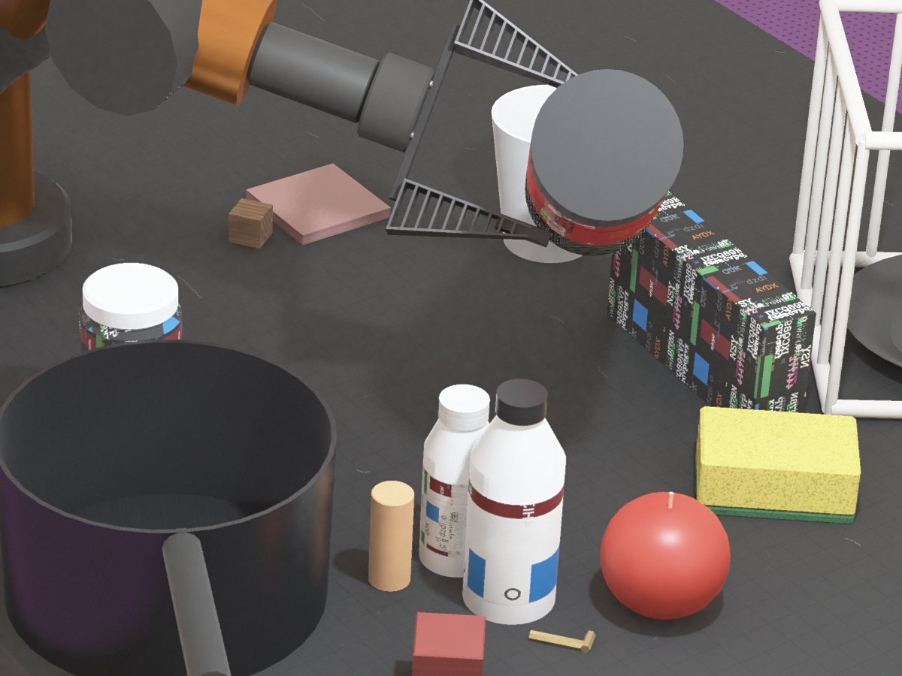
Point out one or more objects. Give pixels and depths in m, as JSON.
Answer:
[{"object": "bottle", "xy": [601, 161], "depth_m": 1.838}]

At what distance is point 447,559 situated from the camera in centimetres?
193.8

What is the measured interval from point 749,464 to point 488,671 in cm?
23.5

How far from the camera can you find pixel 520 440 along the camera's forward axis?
1.849 meters

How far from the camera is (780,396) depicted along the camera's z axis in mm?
2072

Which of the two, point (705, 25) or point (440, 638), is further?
point (705, 25)

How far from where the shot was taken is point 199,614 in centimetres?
168.6

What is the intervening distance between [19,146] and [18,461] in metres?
0.344

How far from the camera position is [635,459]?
2060 millimetres

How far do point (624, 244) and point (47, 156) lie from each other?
1.731ft

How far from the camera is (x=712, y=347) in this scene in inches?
82.41

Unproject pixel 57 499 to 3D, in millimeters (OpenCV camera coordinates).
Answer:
(-242, 100, 1962)

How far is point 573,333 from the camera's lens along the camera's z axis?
7.168ft

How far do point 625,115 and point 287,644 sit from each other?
14.41 inches

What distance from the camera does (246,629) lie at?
1.834 metres

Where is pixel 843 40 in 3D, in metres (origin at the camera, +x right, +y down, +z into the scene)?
(0.259, -0.196, 2.100)

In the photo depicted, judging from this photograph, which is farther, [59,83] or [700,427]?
[59,83]

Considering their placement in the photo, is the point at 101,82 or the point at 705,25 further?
the point at 705,25
